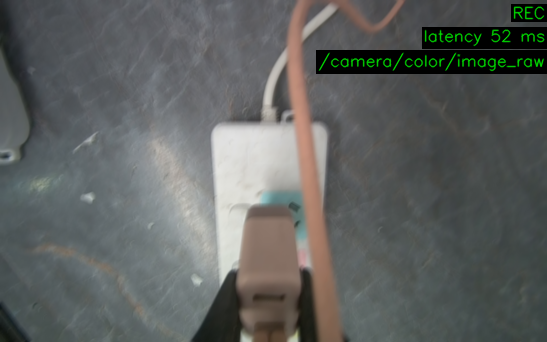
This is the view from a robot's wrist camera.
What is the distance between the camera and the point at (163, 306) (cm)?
19 centimeters
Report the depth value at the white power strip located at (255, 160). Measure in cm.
13 centimeters
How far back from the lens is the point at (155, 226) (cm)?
17 centimeters
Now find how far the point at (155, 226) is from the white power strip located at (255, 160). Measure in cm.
11 centimeters
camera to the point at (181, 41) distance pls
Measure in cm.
14 centimeters
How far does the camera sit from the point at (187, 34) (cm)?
14 centimeters
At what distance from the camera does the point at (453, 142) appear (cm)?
16 centimeters
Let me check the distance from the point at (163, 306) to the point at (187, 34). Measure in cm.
23 centimeters
